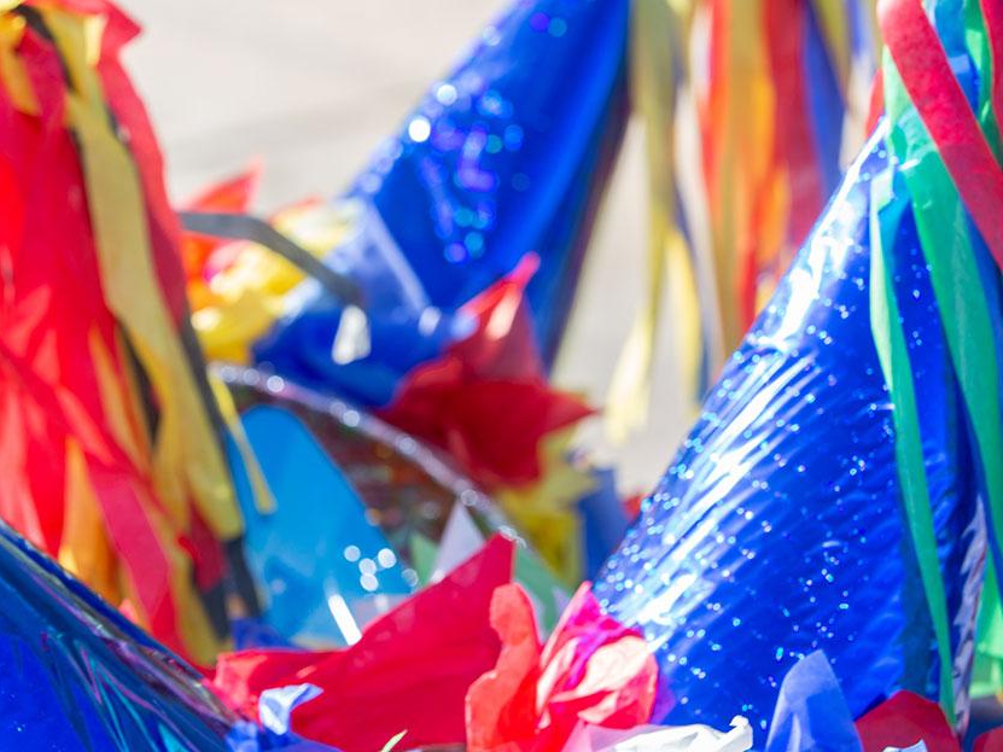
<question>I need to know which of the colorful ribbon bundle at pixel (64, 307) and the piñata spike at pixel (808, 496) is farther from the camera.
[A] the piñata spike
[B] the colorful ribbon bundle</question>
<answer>[B]</answer>
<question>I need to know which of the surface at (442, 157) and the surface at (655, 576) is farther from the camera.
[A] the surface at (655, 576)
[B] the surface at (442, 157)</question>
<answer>[B]</answer>
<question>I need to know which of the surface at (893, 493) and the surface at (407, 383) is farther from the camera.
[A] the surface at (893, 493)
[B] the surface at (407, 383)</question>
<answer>[B]</answer>
